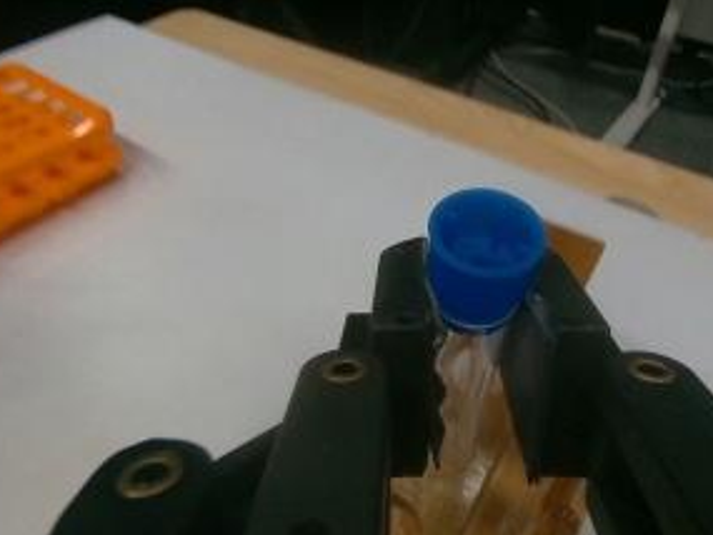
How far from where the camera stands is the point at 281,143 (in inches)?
16.16

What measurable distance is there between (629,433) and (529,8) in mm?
2238

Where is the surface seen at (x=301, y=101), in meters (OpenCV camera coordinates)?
(-0.044, -0.137, 0.452)

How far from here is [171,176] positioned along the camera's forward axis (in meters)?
0.39

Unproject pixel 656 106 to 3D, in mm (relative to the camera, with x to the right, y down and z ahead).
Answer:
(917, -494, 1562)

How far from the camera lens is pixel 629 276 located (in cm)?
30.1

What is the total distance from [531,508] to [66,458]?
196 mm

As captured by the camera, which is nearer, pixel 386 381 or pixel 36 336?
pixel 386 381

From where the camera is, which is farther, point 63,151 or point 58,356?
point 63,151

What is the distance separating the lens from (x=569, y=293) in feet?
0.27

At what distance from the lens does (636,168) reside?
0.40 meters

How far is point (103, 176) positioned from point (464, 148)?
25.4 cm

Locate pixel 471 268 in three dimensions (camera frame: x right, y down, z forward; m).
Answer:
(0.016, 0.000, 0.074)

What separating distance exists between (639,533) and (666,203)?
377 mm

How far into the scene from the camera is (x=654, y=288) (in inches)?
11.56

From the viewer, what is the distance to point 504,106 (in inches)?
64.40

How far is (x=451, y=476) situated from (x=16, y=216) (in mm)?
312

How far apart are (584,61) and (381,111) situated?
130.0 centimetres

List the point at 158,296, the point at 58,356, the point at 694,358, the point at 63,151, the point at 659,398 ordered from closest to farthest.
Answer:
the point at 659,398
the point at 694,358
the point at 58,356
the point at 158,296
the point at 63,151

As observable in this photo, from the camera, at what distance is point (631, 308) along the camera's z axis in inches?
11.20

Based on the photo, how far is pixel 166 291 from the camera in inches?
12.33

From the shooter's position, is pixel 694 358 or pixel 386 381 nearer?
pixel 386 381

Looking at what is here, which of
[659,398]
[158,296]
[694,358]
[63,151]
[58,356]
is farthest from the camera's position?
[63,151]
